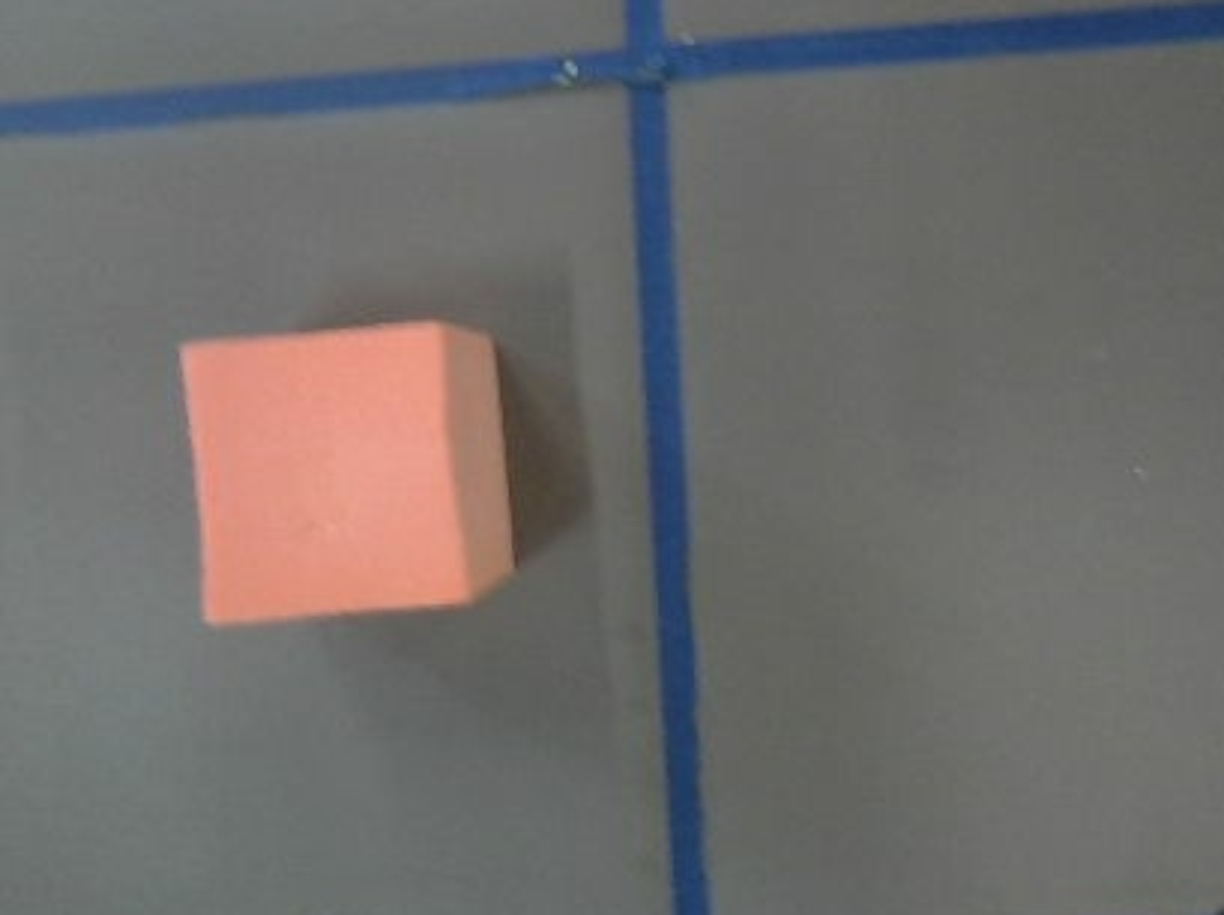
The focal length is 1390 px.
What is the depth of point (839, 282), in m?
0.357
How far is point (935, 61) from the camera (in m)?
0.354
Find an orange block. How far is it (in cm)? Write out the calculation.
Position in the image: (348, 447)
Endpoints: (336, 329), (361, 612)
Span in the image = sqrt((361 - 336)^2 + (612 - 329)^2) = 284 px
Physical span: about 6.2 cm
Distance = focal length * physical span / span in the image = 1390 * 6.2 / 284 = 30.3 cm
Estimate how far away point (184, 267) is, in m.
0.362
